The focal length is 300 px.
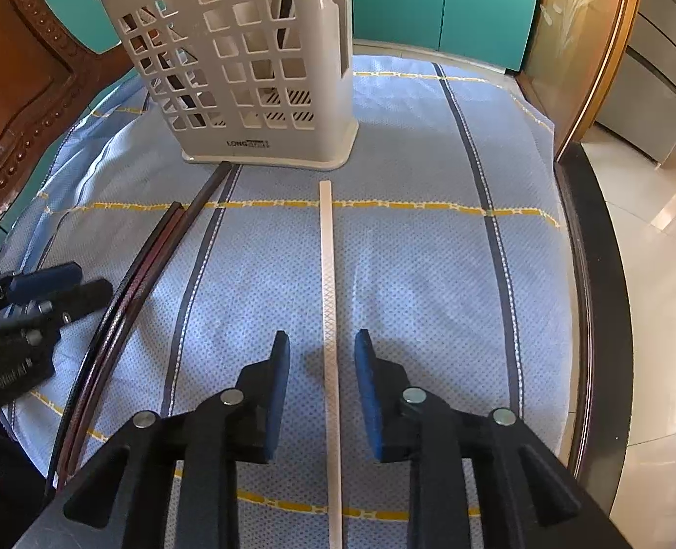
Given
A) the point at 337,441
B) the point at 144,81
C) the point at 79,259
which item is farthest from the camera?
the point at 79,259

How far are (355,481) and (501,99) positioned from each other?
300mm

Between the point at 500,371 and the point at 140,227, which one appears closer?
the point at 500,371

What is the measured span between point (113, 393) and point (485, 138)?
0.29 m

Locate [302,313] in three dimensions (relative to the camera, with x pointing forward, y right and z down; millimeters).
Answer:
(141, -17, 19)

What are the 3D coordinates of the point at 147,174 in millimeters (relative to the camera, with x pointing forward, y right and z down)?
(197, -153, -80)

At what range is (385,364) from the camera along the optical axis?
9.6cm

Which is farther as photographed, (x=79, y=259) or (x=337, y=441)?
(x=79, y=259)

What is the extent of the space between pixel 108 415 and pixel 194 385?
0.211ft

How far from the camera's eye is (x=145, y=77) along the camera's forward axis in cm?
13.3

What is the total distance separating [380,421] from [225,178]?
0.595ft

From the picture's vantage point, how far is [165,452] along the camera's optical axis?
0.06 m

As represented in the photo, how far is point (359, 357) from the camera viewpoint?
106mm

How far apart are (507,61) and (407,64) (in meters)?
1.35

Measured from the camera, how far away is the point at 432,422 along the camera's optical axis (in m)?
0.07

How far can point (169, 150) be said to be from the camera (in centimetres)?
20.8

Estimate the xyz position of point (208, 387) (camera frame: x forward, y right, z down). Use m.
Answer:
(0.125, -0.061, 0.054)

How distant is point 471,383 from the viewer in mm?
118

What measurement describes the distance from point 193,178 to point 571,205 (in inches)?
38.30

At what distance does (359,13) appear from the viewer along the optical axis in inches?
39.47

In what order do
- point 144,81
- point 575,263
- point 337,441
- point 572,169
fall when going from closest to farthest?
point 337,441
point 144,81
point 575,263
point 572,169

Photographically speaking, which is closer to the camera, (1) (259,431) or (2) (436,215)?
(1) (259,431)

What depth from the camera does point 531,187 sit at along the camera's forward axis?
165mm
